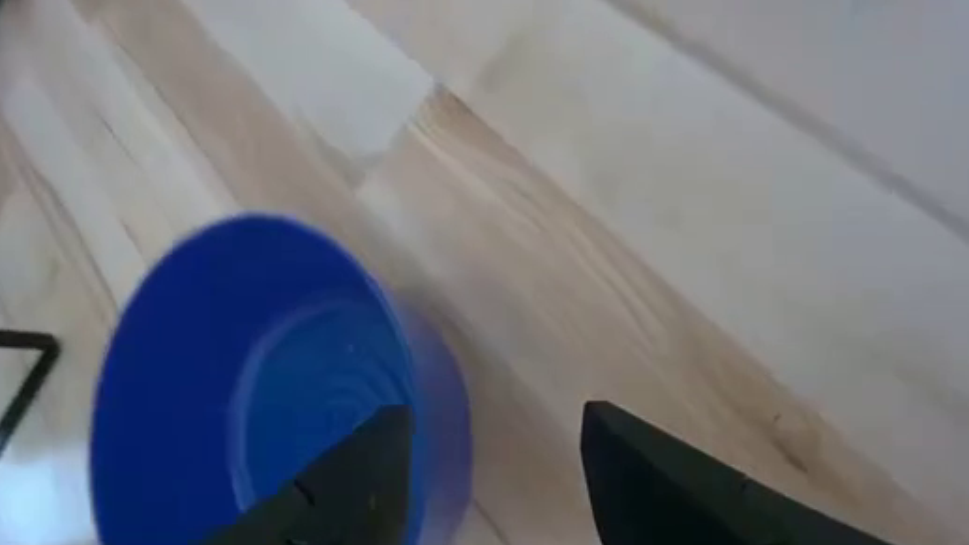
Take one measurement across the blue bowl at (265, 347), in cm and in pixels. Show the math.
Real size ~ 10.8 cm
Opposite edges: (101, 376), (467, 407)
Size in pixels = sqrt((467 - 101)**2 + (407 - 376)**2) = 367 px
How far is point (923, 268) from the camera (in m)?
0.125
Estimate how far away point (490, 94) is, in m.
0.180
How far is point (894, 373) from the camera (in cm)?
12.6
